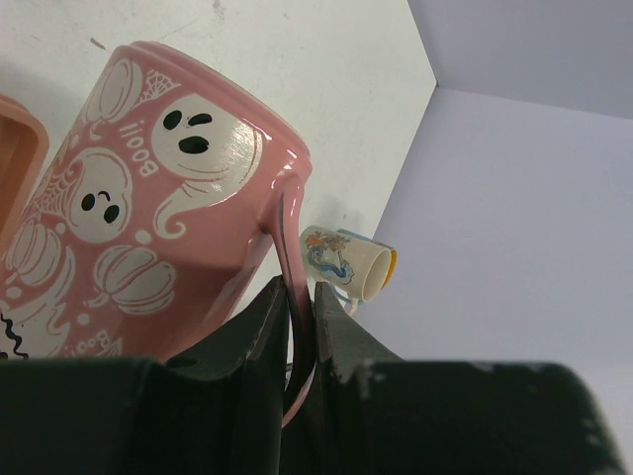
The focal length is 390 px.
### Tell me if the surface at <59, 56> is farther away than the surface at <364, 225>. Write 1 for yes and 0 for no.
0

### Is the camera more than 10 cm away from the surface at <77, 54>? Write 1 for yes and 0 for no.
1

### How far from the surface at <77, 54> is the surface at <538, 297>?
Around 84.3 cm

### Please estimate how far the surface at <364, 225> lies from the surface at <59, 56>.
Around 65.2 cm

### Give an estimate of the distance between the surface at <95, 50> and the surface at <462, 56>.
Around 72.0 cm

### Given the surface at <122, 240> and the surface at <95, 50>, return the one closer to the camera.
The surface at <122, 240>

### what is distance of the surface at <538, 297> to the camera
Around 78.4 cm

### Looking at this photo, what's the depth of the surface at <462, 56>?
Around 79.0 cm

